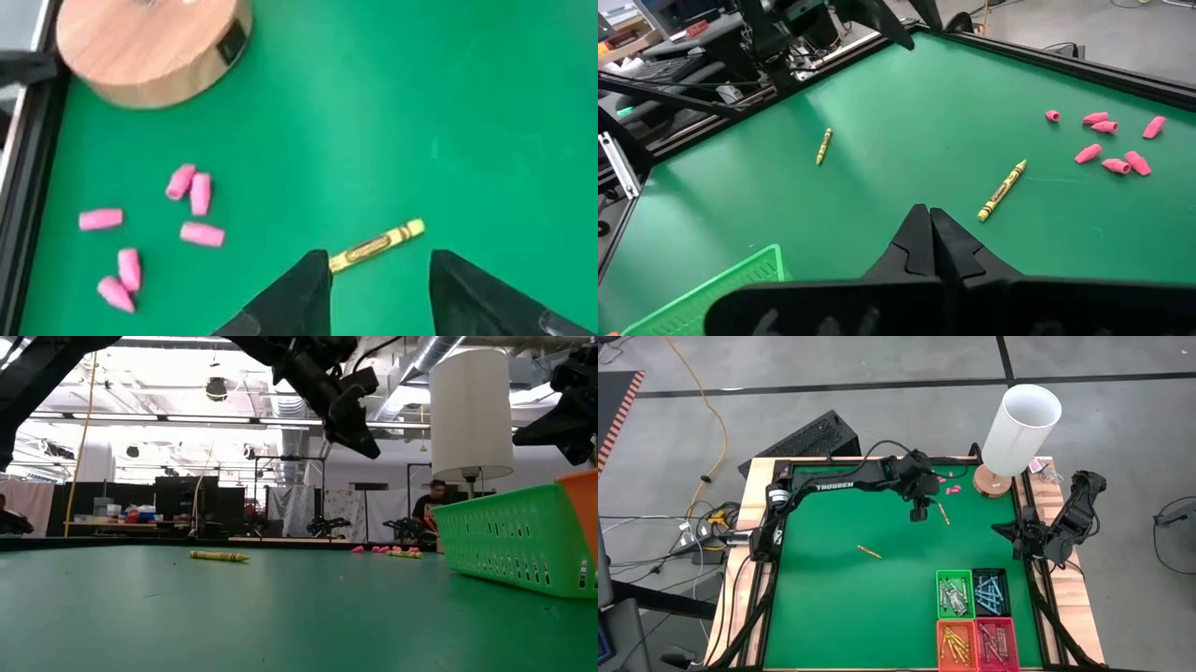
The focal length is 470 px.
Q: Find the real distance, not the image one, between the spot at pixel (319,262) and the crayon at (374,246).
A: 7.3 inches
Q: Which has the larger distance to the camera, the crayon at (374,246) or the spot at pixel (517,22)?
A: the spot at pixel (517,22)
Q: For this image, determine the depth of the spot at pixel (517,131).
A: 11.5 inches
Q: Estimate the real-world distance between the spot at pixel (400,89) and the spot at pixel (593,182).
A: 5.3 inches
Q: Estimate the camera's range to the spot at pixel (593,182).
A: 10.6 inches
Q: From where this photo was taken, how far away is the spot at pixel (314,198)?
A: 11.9 inches
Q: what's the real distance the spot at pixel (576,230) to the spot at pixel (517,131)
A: 2.8 inches
